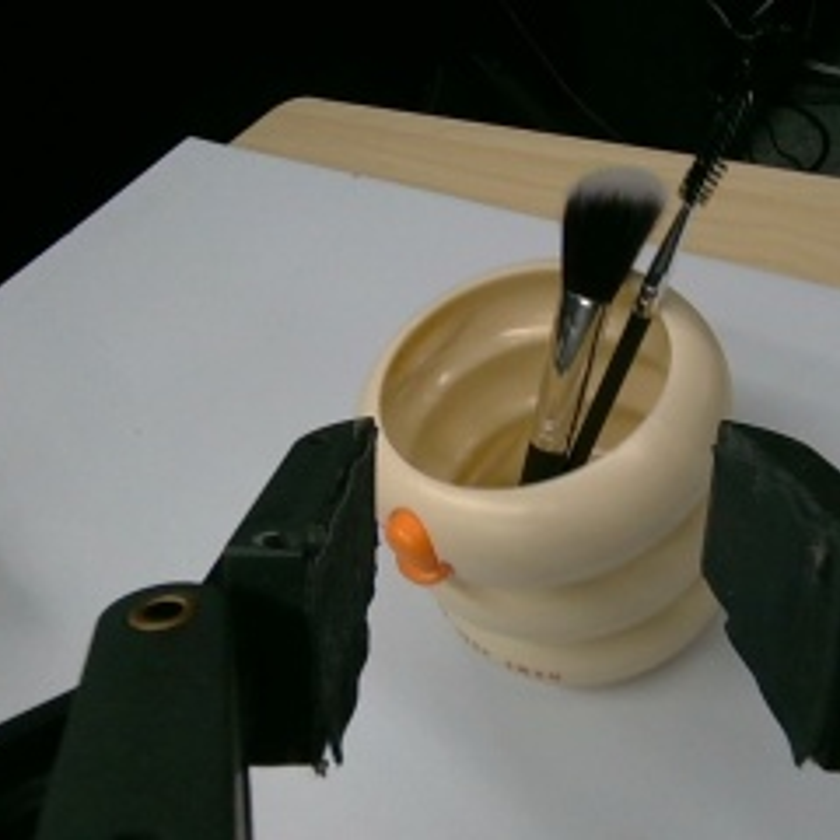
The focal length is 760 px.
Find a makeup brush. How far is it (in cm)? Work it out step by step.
Position in the image: (614, 201)
Opposite edges: (532, 424), (628, 169)
Apparent size = sqrt((628 - 532)^2 + (424 - 169)^2) = 272 px
Real size ≈ 7.4 cm
Distance from the camera = focal length * real size / apparent size = 760 * 7.4 / 272 = 20.7 cm
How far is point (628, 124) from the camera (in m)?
1.389
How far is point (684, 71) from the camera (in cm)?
130.6
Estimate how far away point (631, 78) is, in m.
1.333
